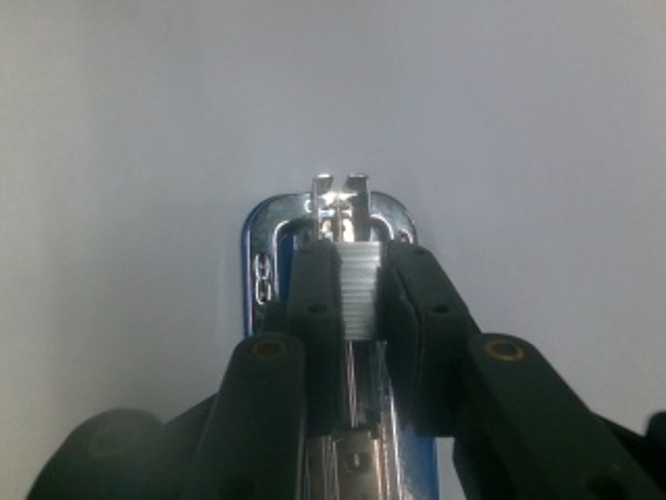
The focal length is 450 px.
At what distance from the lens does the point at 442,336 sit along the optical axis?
0.236ft

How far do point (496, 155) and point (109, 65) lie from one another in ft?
0.48

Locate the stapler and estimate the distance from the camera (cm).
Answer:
(346,221), 10.1 cm

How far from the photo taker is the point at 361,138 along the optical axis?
6.56 inches

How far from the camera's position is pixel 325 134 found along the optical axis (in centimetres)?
16.6

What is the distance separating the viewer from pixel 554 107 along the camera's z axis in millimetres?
177

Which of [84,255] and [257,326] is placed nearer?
[257,326]

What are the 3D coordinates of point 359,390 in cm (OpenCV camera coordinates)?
(0.6, 3.1, 10.1)

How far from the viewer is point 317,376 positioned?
74mm

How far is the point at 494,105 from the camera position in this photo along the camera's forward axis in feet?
0.57

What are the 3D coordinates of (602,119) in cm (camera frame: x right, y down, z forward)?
(10.5, -5.1, 17.8)

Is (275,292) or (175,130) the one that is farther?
(175,130)

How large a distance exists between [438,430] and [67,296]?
12.5 cm

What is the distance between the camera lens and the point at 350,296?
0.09 m

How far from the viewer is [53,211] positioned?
0.15 meters

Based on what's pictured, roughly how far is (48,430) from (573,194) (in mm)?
194
